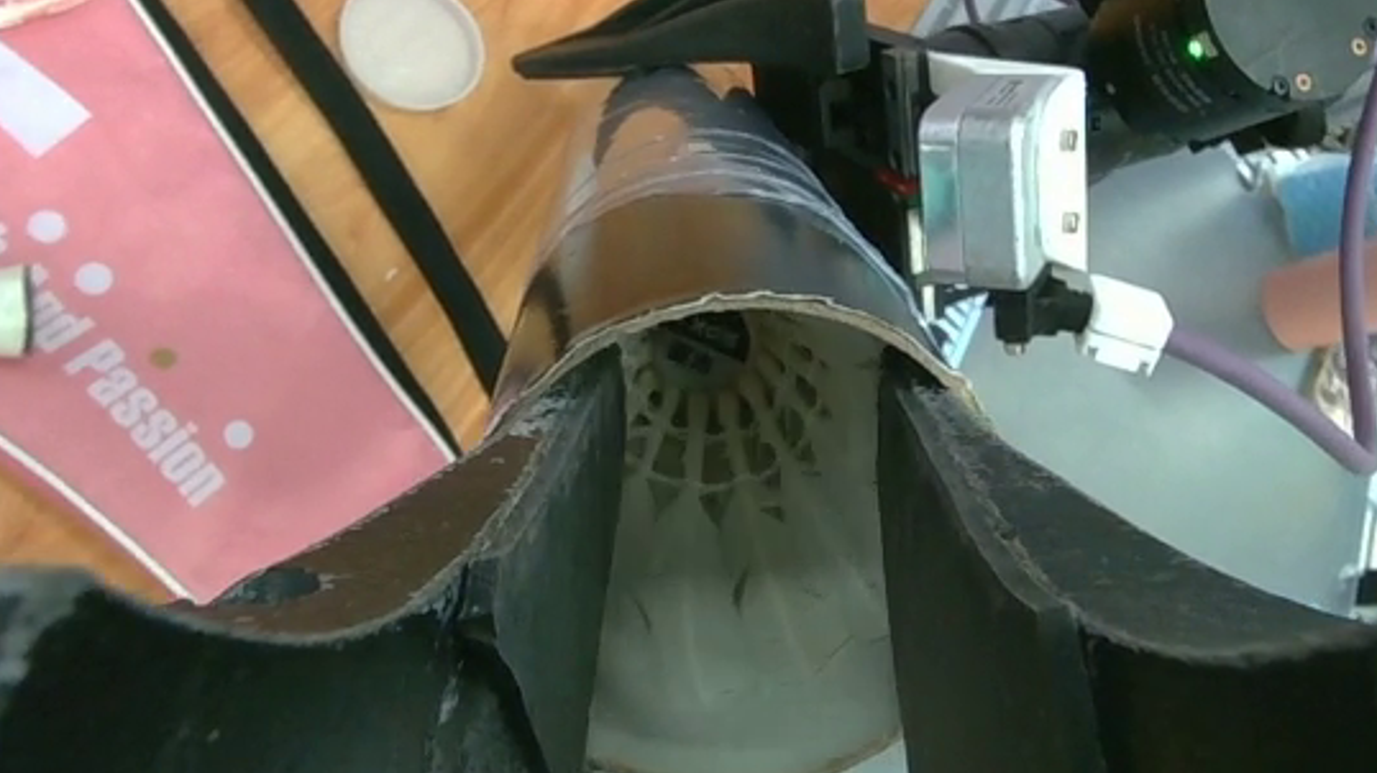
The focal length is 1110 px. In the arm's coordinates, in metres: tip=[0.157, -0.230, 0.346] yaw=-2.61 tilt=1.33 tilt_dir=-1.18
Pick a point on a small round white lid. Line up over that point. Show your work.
Small round white lid: at (410, 39)
Spot straight below the gripper: (749, 365)
Gap right in the image ≈ 0.012 m (as if seen from straight overhead; perspective puts the point's pixel left of the landing spot)
Gap up in the image ≈ 0.239 m
Image right, in the arm's axes = (cos(yaw), sin(yaw)) = (cos(-2.61), sin(-2.61)) = (-0.862, -0.507)
Image up, in the arm's axes = (-sin(yaw), cos(yaw)) = (0.507, -0.862)
Move = gap right * image right + gap up * image up = 0.012 * (-0.862, -0.507) + 0.239 * (0.507, -0.862) = (0.111, -0.212) m
New position = tip + move = (0.157, -0.230) + (0.111, -0.212) = (0.268, -0.442) m
Distance to move = sqrt(0.111^2 + (-0.212)^2) = 0.239 m
Lined up before moving (within 0.02 m)? 0.239 >= 0.02, so no
